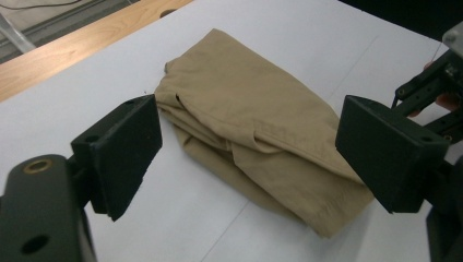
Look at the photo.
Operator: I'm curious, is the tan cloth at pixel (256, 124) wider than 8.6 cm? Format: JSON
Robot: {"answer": true}
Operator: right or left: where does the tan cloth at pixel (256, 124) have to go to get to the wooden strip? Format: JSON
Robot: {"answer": "left"}
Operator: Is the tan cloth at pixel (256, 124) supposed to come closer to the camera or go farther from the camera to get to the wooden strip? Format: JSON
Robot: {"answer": "farther"}
